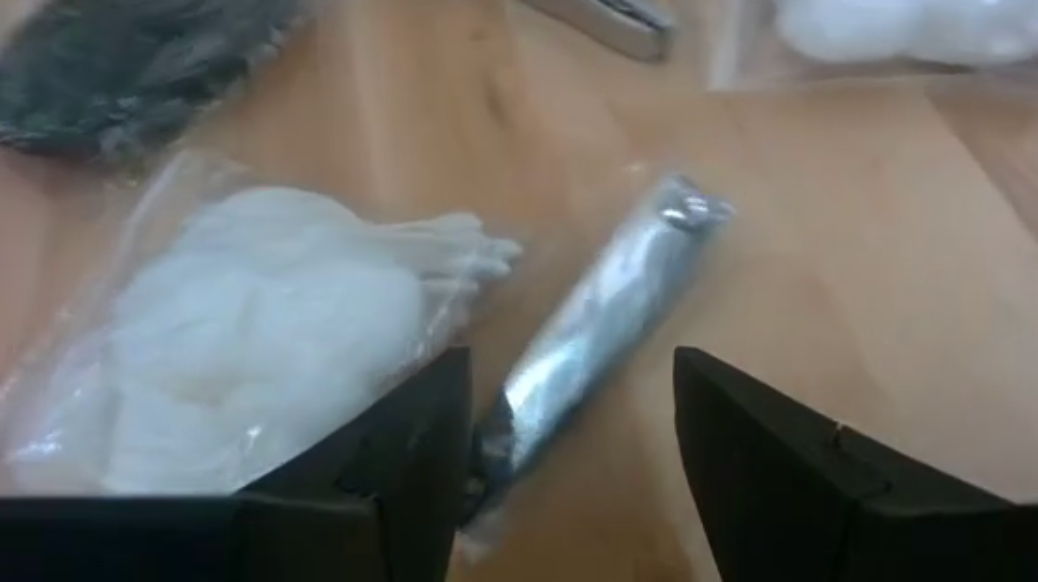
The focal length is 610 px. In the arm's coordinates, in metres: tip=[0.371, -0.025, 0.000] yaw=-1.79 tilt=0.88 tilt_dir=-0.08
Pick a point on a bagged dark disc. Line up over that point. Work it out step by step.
Bagged dark disc: pixel (145, 40)
Spot straight below the gripper: (585, 383)
Offset right in the picture ≈ -0.121 m
Offset up in the picture ≈ 0.105 m
Picture right, in the arm's axes = (cos(yaw), sin(yaw)) = (cos(-1.79), sin(-1.79)) = (-0.217, -0.976)
Picture up, in the arm's axes = (-sin(yaw), cos(yaw)) = (0.976, -0.217)
Move = offset right * picture right + offset up * picture up = -0.121 * (-0.217, -0.976) + 0.105 * (0.976, -0.217) = (0.129, 0.095) m
Target = tip + move = (0.371, -0.025) + (0.129, 0.095) = (0.500, 0.070) m
Distance to move = sqrt(0.129^2 + 0.095^2) = 0.160 m
Lined up before the move (within 0.02 m)? 0.160 >= 0.02, so no
